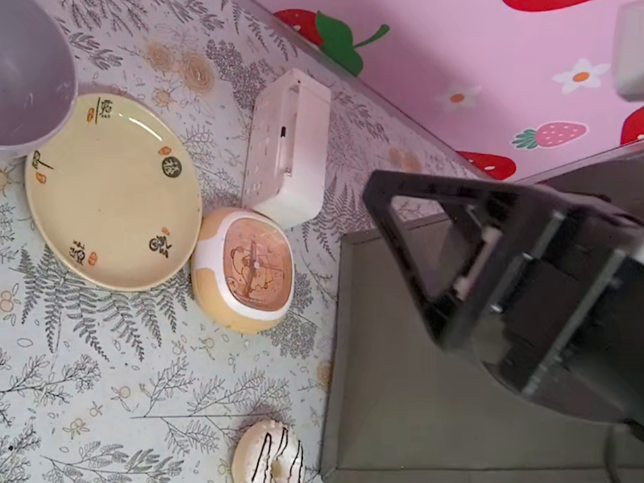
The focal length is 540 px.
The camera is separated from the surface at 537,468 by 394 millimetres.
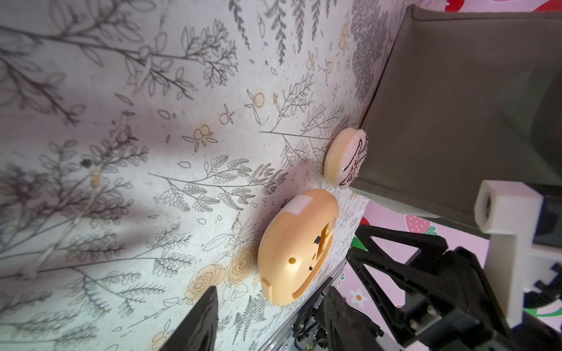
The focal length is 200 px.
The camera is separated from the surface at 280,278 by 151 millimetres.
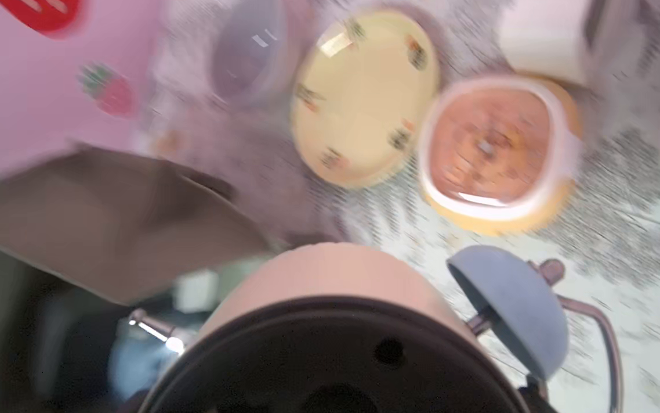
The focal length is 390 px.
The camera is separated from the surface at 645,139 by 236 millimetres.
